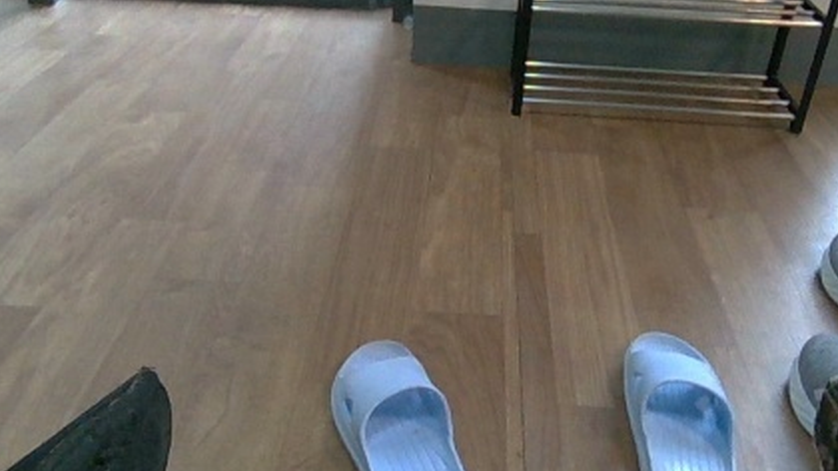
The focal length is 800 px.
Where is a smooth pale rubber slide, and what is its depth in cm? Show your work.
Position in the image: (390, 410)
Edges: (360, 470), (451, 425)
Size in pixels = sqrt((451 - 360)^2 + (470 - 425)^2) = 102 px
Real size: about 9.6 cm
Depth = focal length * real size / size in pixels = 800 * 9.6 / 102 = 75.3 cm
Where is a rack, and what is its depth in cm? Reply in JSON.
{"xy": [555, 84], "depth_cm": 148.0}
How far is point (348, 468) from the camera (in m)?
0.73
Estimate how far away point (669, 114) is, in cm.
138.2
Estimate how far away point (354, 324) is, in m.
0.89
